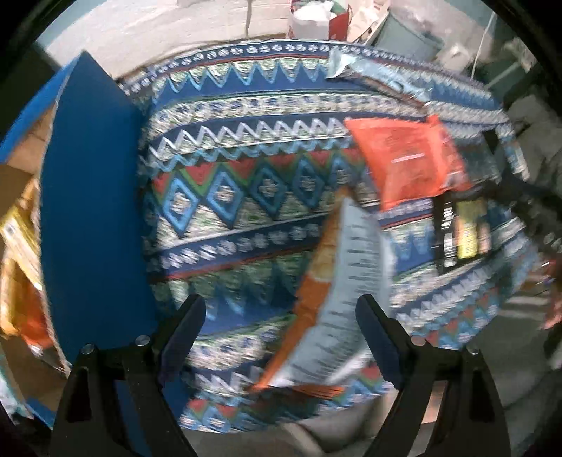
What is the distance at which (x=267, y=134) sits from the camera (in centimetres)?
18.0

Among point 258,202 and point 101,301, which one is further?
point 258,202

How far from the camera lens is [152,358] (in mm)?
60

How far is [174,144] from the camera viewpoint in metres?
0.16

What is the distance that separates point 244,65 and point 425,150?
0.22 metres

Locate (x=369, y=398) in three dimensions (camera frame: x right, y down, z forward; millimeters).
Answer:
(99, 177, 171)

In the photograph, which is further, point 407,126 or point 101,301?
point 407,126

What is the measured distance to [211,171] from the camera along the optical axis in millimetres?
168

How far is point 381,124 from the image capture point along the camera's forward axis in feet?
0.57

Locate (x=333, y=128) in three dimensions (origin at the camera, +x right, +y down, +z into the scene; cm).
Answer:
(5.3, -10.7, 18.8)

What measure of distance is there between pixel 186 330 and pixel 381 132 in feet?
0.72

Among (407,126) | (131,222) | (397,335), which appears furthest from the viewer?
(407,126)

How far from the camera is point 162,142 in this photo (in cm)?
16.4

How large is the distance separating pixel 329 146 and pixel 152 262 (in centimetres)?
19.0

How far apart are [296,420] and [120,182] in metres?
0.27

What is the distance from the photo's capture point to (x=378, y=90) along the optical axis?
200mm

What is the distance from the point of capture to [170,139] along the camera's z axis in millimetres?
164
